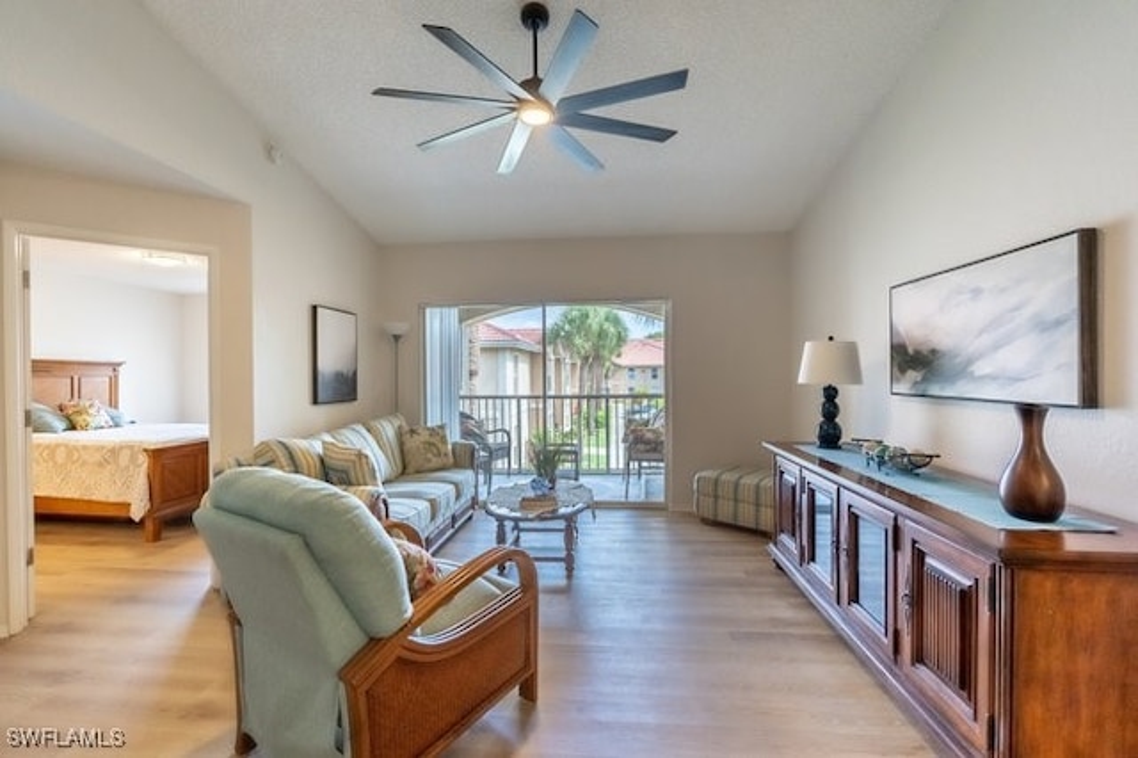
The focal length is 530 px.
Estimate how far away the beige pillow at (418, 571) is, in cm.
179.8
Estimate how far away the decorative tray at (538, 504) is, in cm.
321.1
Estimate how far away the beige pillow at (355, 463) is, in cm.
304.7
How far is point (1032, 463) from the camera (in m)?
1.663
